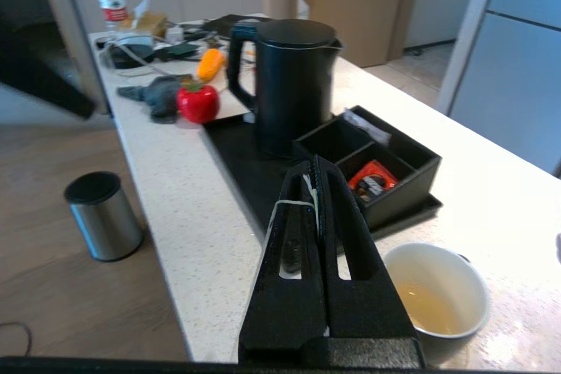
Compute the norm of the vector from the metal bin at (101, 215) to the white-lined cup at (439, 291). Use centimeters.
approx 135.7 centimeters
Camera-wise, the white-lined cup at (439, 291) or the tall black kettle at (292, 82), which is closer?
The white-lined cup is nearer.
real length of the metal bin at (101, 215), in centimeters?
It's about 39.2 centimeters long.
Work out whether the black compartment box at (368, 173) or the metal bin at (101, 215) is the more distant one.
Farther: the metal bin
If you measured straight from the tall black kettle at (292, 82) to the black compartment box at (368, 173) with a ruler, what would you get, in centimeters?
The distance is about 17.4 centimeters.
